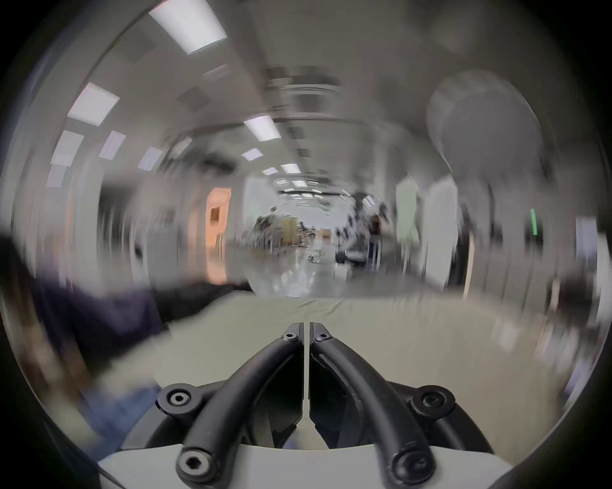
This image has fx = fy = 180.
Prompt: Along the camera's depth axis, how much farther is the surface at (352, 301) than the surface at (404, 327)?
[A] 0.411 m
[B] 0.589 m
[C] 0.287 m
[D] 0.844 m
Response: C

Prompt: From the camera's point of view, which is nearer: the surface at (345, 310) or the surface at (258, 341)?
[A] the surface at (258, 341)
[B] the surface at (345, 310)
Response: A

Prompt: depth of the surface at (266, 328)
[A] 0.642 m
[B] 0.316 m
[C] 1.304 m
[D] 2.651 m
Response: A

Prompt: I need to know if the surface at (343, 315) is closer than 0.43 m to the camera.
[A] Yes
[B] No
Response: B

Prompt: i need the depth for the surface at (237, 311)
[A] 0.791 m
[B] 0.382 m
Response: A

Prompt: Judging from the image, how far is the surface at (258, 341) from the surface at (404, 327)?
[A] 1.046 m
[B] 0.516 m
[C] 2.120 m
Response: B

